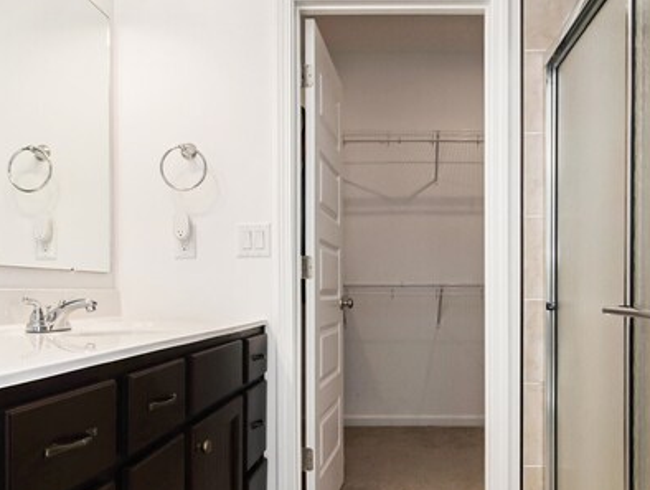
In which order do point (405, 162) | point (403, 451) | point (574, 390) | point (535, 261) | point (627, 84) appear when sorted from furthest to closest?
point (405, 162)
point (403, 451)
point (535, 261)
point (574, 390)
point (627, 84)

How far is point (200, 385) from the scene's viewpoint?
130 centimetres

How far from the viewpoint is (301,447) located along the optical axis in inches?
76.1

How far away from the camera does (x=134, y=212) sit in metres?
2.03

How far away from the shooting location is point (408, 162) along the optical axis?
12.9 feet

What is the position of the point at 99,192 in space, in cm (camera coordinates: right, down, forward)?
(-74, -17, 197)

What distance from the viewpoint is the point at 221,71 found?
2022 mm

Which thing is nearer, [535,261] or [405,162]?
[535,261]

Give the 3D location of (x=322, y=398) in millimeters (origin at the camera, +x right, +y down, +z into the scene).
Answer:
(-6, 593, 2093)

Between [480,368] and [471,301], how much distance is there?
485 mm

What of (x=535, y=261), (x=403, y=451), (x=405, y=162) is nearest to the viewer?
(x=535, y=261)

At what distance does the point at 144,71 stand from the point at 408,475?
7.04 ft

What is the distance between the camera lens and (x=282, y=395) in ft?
6.18

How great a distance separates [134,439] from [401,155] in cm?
322

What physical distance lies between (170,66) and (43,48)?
393 mm

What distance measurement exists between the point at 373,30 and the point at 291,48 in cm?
184

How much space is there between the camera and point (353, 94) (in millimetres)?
3996

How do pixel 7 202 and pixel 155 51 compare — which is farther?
pixel 155 51

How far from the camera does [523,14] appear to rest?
74.5 inches

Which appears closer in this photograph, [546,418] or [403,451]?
[546,418]

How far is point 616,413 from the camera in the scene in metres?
1.18

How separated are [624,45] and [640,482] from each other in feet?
3.12

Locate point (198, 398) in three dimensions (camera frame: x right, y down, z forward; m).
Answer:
(-0.29, 0.36, 1.29)
